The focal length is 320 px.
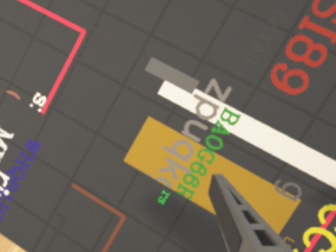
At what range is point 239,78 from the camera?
178 mm

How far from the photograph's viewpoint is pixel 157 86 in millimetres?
179

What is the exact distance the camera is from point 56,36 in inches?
7.11

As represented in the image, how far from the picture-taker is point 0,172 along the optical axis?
180mm

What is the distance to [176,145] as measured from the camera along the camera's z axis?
17.8 centimetres

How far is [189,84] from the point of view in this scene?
7.01 inches

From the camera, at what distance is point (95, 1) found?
18.0 cm

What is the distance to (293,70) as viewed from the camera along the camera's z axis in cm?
17.7

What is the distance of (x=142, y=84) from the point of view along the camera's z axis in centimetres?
17.9
